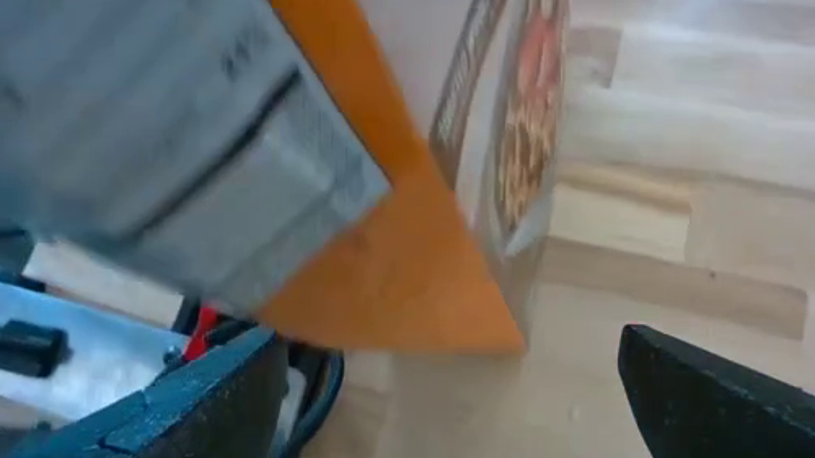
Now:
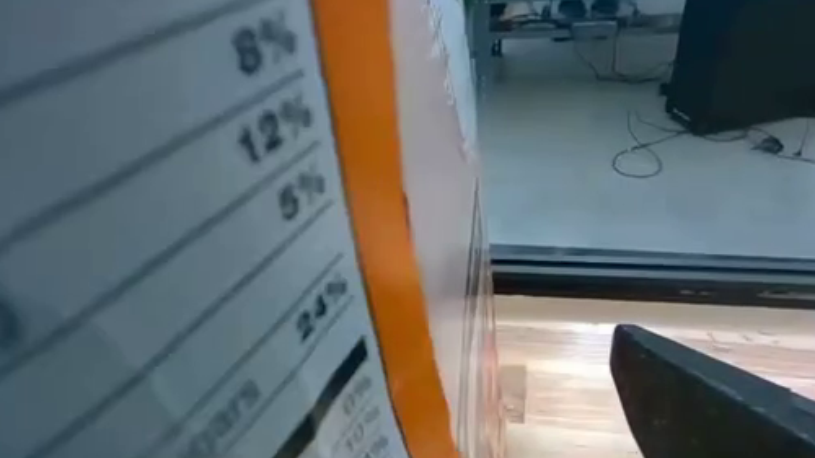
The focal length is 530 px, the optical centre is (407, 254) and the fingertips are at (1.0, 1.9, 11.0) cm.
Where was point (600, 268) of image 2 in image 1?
out of view
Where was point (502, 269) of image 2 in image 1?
out of view
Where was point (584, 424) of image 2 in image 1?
[677, 92]
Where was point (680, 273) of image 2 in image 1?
out of view
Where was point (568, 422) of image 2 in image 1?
[659, 90]
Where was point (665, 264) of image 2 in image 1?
out of view
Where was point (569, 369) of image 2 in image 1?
[674, 35]
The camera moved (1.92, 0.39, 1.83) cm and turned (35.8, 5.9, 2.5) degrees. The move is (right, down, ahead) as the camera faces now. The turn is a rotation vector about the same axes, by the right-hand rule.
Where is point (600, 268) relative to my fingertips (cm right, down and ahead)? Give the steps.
Match in image 1: out of view, so can't triangulate
Estimated depth: about 33.4 cm
Right of the camera = (x - centre x) * depth / focal length = (600 - 407) * 33.4 / 530 = 12.2 cm
Down from the camera = (y - centre y) * depth / focal length = (268 - 254) * 33.4 / 530 = 0.9 cm
From the fingertips = (right, down, depth) - fingertips = (12.2, 0.9, 33.4) - (1.0, 1.9, 11.0) = (11.2, -1.0, 22.4) cm
Would the fingertips close on that exact spot? no
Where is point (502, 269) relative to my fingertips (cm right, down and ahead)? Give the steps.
Match in image 1: out of view, so can't triangulate
Estimated depth: about 34.4 cm
Right of the camera = (x - centre x) * depth / focal length = (502 - 407) * 34.4 / 530 = 6.2 cm
Down from the camera = (y - centre y) * depth / focal length = (269 - 254) * 34.4 / 530 = 1.0 cm
From the fingertips = (right, down, depth) - fingertips = (6.2, 1.0, 34.4) - (1.0, 1.9, 11.0) = (5.2, -0.9, 23.4) cm
Would the fingertips close on that exact spot? no
